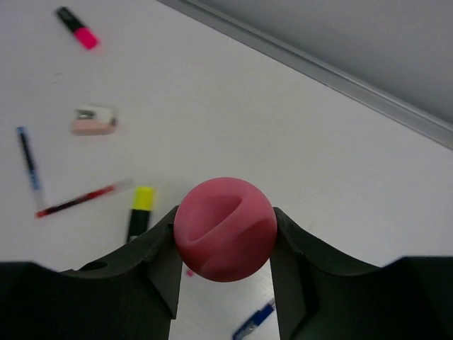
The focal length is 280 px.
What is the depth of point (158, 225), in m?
0.12
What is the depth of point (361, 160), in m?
0.41
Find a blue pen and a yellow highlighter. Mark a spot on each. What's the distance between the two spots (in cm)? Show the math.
Blue pen: pixel (30, 164), depth ≈ 41.4 cm
Yellow highlighter: pixel (144, 200), depth ≈ 38.3 cm
Offset in the image plane ≈ 18.8 cm
Depth offset = 41.4 - 38.3 = 3.1 cm
Total distance = √(offset in the image plane² + depth offset²) = √(18.8² + 3.1²) = 19.1 cm
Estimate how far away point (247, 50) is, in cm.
47.1
